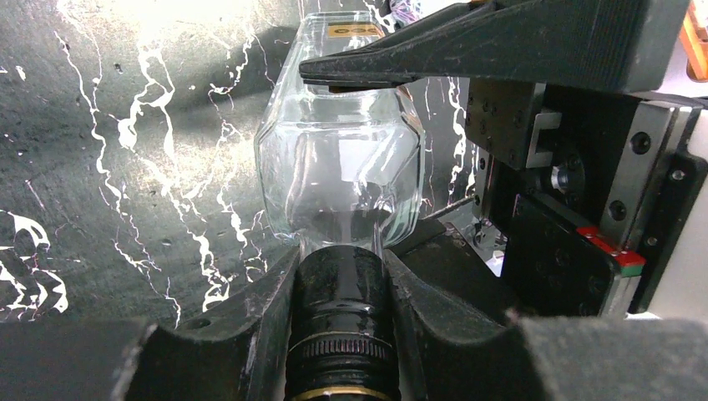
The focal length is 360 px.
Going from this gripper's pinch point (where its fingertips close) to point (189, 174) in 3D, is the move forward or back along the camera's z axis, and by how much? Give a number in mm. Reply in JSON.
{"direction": "forward", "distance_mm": 140}

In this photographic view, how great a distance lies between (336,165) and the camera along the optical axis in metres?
0.128

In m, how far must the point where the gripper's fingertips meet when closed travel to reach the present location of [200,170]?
0.192

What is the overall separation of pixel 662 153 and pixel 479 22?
0.061 m

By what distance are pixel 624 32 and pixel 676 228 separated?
57mm

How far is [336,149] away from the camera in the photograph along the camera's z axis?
0.421 ft

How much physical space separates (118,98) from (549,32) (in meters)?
0.263

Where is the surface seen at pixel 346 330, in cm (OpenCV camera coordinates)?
(0.0, 3.3, 9.5)

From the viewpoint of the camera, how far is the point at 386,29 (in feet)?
1.172

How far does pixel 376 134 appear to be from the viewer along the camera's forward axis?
0.425ft

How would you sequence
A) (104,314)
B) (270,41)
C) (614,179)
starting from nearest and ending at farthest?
(104,314) → (614,179) → (270,41)

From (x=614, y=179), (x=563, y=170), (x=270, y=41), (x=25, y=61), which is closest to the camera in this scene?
(x=614, y=179)

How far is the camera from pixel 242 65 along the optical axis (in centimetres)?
29.0

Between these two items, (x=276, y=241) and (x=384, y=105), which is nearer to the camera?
(x=384, y=105)

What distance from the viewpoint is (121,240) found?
0.897 feet

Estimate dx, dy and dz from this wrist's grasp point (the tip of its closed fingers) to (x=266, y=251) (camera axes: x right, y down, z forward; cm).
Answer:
(-7.7, 2.9, 20.5)

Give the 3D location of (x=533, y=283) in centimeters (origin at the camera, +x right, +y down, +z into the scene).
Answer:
(7.2, 3.1, 13.9)

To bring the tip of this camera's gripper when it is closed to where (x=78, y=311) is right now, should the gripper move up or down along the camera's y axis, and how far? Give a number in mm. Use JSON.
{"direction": "down", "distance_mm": 64}

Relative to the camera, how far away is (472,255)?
167 mm

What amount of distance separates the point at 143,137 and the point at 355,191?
0.208 metres

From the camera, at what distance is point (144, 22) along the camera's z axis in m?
0.244

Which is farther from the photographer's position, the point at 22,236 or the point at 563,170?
the point at 22,236

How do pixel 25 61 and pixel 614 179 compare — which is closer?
pixel 614 179

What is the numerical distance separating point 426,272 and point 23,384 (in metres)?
0.139

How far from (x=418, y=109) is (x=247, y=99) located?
0.205 m

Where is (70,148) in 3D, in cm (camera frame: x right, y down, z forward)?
(-18.6, -3.7, 23.9)

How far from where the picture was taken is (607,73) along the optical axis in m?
0.080
